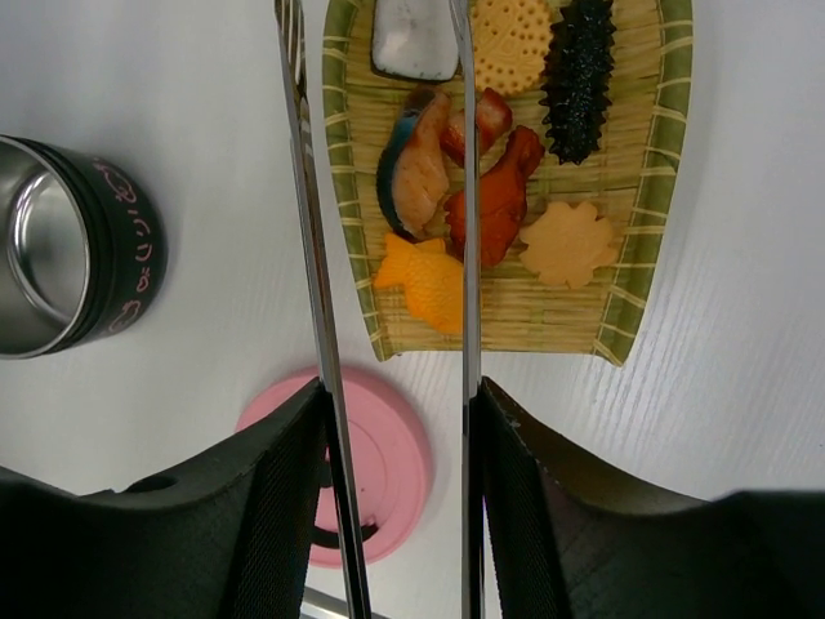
The depth of the food is 9.3 inches.
When the pink lid and the dimpled round cracker are compared by camera distance, the farther is the pink lid.
The real width of the leaf-shaped biscuit is roughly 1.5 inches.
Measured in 3D, the distance from the pink lid at (373, 477) to the salmon-like slice at (414, 173) is 6.8 inches.
